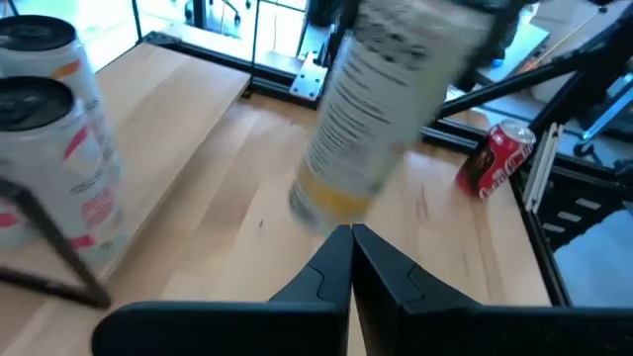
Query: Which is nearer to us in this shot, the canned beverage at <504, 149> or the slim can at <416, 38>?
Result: The slim can.
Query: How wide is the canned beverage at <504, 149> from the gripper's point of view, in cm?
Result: 6.1 centimetres.
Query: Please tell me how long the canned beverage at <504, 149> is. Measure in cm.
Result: 12.7 centimetres.
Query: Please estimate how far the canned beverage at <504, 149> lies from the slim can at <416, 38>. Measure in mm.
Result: 403 millimetres.
